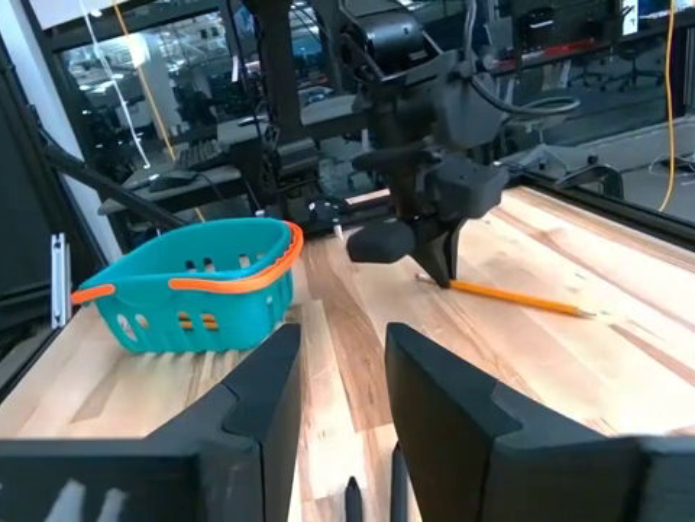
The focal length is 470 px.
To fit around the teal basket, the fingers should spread 23.4 centimetres.
